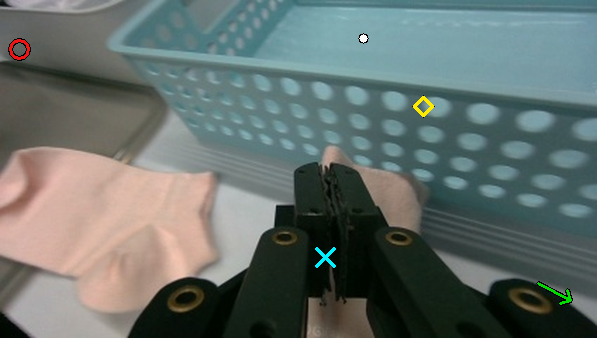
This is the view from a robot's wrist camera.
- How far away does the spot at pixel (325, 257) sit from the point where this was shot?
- 79mm.
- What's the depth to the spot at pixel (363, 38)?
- 258mm.
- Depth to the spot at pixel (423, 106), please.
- 113mm.
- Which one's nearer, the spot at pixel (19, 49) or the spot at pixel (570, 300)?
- The spot at pixel (570, 300).
